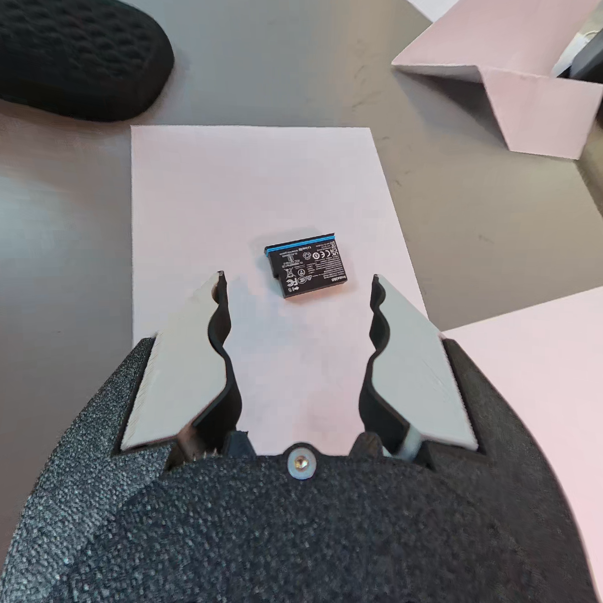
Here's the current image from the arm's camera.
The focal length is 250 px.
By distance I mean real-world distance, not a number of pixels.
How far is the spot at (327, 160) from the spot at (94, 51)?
Approximately 20.6 cm

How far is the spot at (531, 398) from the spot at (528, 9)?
Approximately 40.2 cm

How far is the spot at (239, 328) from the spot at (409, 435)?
Approximately 13.8 cm

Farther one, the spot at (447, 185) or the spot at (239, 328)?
The spot at (447, 185)

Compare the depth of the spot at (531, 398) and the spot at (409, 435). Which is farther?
The spot at (531, 398)

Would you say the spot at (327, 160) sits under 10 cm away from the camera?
No

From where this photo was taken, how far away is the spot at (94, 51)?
Approximately 20.4 cm

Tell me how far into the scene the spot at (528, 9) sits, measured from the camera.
Approximately 27.2 cm

